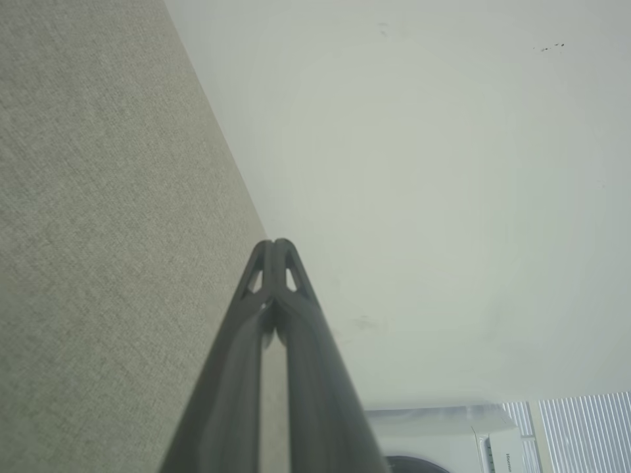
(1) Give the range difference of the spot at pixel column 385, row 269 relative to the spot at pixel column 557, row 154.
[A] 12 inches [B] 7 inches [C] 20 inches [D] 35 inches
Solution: B
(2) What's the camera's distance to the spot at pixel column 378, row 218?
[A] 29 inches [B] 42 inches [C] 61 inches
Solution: A
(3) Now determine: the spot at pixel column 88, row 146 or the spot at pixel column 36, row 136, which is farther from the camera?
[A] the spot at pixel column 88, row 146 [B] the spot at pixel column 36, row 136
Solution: A
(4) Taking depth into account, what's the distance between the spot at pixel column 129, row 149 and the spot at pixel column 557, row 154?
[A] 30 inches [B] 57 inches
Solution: A
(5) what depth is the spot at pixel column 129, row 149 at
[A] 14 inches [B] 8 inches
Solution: B
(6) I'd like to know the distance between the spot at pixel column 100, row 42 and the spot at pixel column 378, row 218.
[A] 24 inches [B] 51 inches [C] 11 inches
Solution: A
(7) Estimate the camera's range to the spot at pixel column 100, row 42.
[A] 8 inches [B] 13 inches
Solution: A
